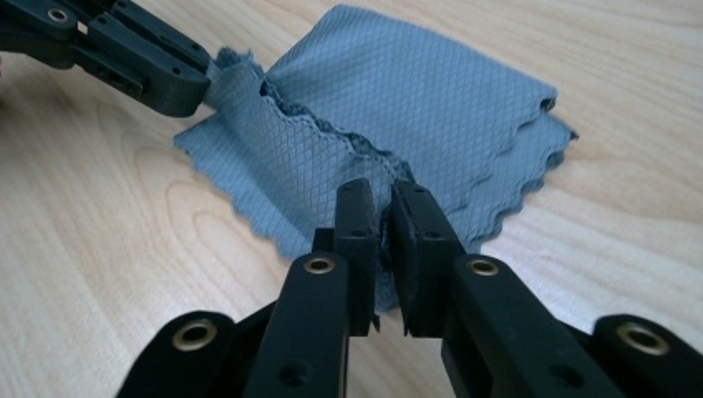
What's the as-the-crow-flies distance from the cloth located at (415, 92) to the point at (635, 67)? Tell me briefly.
Answer: About 0.107 metres.
How far do you reckon the point at (587, 309) is from the point at (274, 257)? Tell me briefly.
Answer: Just about 0.105 metres.
Could you check which is nearer to the camera, the point at (344, 90) or the point at (274, 257)? Tell me briefly.
Answer: The point at (274, 257) sits closer.
Camera distance of the cloth located at (415, 92)? Tell me briefly.
Answer: Depth: 0.144 metres.
Determine the distance from the point at (234, 153) to the point at (344, 90). Tell me briefly.
Answer: It's about 0.053 metres.
Which has the lower depth value, the point at (237, 128) or the point at (587, 309)? Tell me briefly.
Answer: The point at (587, 309) is closer to the camera.
